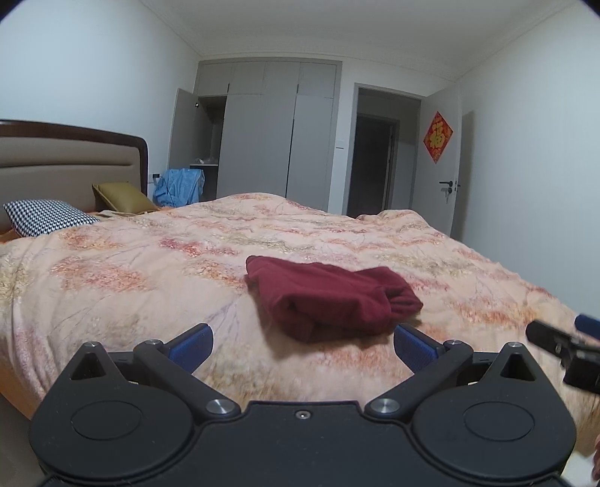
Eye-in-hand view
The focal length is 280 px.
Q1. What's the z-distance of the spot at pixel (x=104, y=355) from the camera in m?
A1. Somewhere near 0.07 m.

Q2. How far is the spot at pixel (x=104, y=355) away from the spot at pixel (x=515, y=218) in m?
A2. I get 2.46 m.

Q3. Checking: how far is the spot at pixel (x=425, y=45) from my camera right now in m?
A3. The camera is 2.20 m from the spot at pixel (x=425, y=45).

